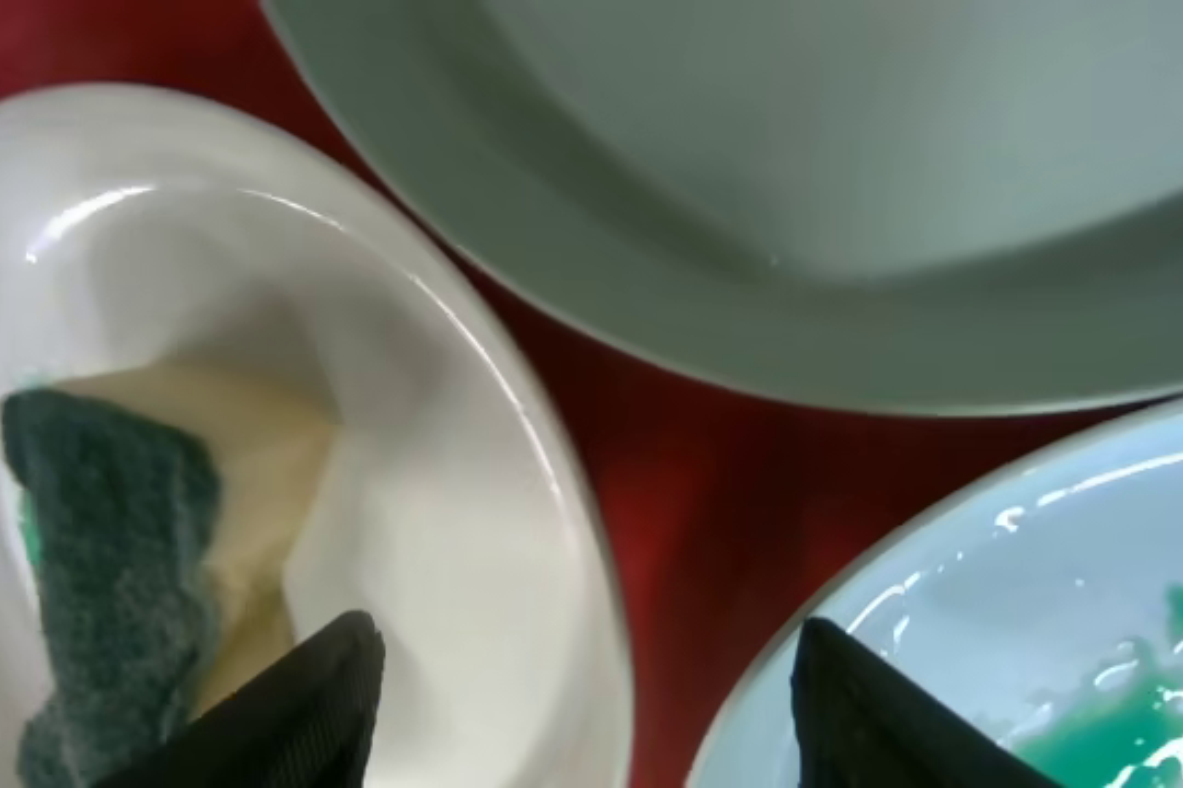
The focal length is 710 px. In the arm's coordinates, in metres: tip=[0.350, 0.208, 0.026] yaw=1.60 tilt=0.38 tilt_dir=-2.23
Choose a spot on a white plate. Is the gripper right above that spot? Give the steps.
White plate: pixel (443, 458)
Going straight down, the gripper lands at: (638, 552)
Offset right in the image ≈ -0.038 m
Offset up in the image ≈ 0.015 m
Image right, in the arm's axes = (cos(yaw), sin(yaw)) = (cos(1.60), sin(1.60)) = (-0.029, 1.000)
Image up, in the arm's axes = (-sin(yaw), cos(yaw)) = (-1.000, -0.029)
Move = offset right × image right + offset up × image up = -0.038 × (-0.029, 1.000) + 0.015 × (-1.000, -0.029) = (-0.014, -0.038) m
Target = tip + move = (0.350, 0.208) + (-0.014, -0.038) = (0.336, 0.170) m
Length of the move = √((-0.014)² + (-0.038)²) = 0.040 m
Lined up (within 0.02 m)? 0.040 ≥ 0.02, so no
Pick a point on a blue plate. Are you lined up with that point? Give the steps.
Blue plate: pixel (1046, 592)
Going straight down, the gripper lands at: (638, 552)
Offset right in the image ≈ 0.062 m
Offset up in the image ≈ 0.003 m
Image right, in the arm's axes = (cos(yaw), sin(yaw)) = (cos(1.60), sin(1.60)) = (-0.029, 1.000)
Image up, in the arm's axes = (-sin(yaw), cos(yaw)) = (-1.000, -0.029)
Move = offset right × image right + offset up × image up = 0.062 × (-0.029, 1.000) + 0.003 × (-1.000, -0.029) = (-0.005, 0.062) m
Target = tip + move = (0.350, 0.208) + (-0.005, 0.062) = (0.345, 0.270) m
Length of the move = √((-0.005)² + 0.062²) = 0.062 m
Lined up (within 0.02 m)? 0.062 ≥ 0.02, so no
